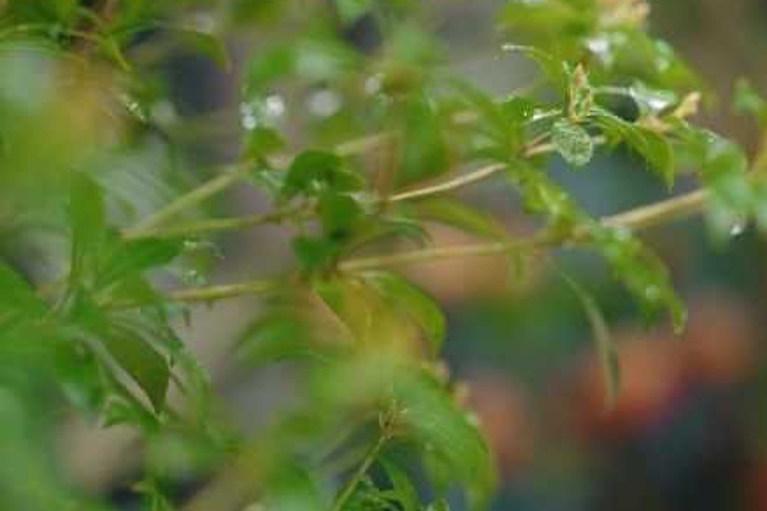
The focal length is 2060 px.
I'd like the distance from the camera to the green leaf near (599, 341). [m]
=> 0.535 m
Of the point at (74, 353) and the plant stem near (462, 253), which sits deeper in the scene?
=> the plant stem near (462, 253)
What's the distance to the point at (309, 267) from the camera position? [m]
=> 0.465 m
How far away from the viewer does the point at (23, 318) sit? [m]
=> 0.425 m
